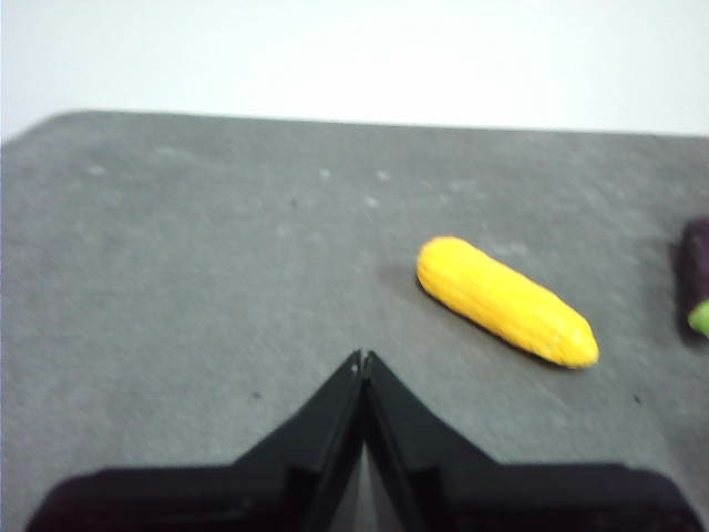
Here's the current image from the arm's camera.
Q: If only the right half of the picture were kept, would the eggplant be cropped out?
A: no
Q: A puck slides from the eggplant horizontally toward the right border of the image. Will it go over the image's central vertical line?
A: no
